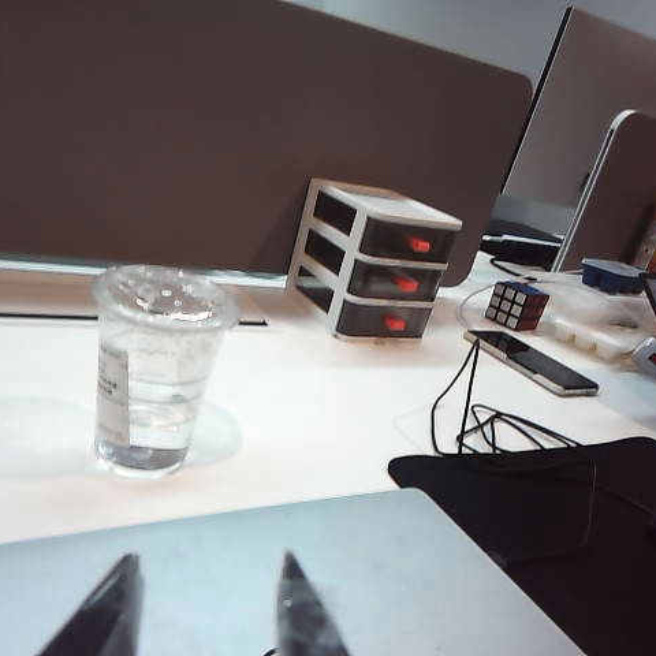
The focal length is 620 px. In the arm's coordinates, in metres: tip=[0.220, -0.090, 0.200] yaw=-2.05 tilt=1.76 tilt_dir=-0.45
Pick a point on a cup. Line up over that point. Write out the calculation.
Cup: at (167, 317)
Spot straight below the gripper: below the picture
Offset right in the picture ~ -0.044 m
Offset up in the picture ~ 0.270 m
Picture right, in the arm's axes = (cos(yaw), sin(yaw)) = (cos(-2.05), sin(-2.05)) = (-0.461, -0.887)
Picture up, in the arm's axes = (-sin(yaw), cos(yaw)) = (0.887, -0.461)
Move = offset right * picture right + offset up * picture up = -0.044 * (-0.461, -0.887) + 0.270 * (0.887, -0.461) = (0.260, -0.085) m
Target = tip + move = (0.220, -0.090) + (0.260, -0.085) = (0.480, -0.175) m
Distance to move = sqrt(0.260**2 + (-0.085)**2) = 0.274 m
Already lined up (within 0.02 m)? 0.274 >= 0.02, so no
